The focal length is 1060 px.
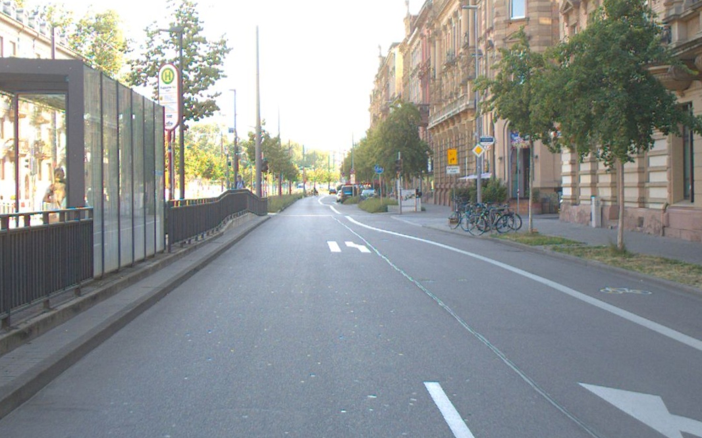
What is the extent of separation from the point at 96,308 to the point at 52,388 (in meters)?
4.31

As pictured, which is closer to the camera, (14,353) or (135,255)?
(14,353)

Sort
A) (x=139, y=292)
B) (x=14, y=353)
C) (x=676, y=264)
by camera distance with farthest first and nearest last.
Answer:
(x=676, y=264)
(x=139, y=292)
(x=14, y=353)

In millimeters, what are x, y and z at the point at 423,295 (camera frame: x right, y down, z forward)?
(1056, 1073, 15691)

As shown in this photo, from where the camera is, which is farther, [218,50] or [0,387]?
[218,50]

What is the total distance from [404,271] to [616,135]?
18.1ft

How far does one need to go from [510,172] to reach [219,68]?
115ft

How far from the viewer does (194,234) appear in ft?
79.0

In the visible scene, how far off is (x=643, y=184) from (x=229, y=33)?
14.7 meters

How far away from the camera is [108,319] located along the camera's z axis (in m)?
11.4

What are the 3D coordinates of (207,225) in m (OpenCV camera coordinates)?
(-3.68, 0.15, 27.12)

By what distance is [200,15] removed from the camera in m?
25.7

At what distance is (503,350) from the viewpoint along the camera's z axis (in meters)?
10.4

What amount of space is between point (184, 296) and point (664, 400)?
8352 mm

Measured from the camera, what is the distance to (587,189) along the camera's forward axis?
39915 mm

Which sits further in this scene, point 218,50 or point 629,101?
point 218,50

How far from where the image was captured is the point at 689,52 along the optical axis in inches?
973

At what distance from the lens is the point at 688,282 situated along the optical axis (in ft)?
58.6

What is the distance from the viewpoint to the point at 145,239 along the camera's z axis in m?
17.7

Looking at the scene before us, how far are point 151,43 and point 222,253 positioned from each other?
5217mm

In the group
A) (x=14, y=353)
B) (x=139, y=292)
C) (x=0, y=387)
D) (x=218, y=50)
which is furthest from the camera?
(x=218, y=50)

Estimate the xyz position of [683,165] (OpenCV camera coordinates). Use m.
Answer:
(9.32, -1.45, 29.89)

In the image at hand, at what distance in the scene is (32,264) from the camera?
10.0 metres
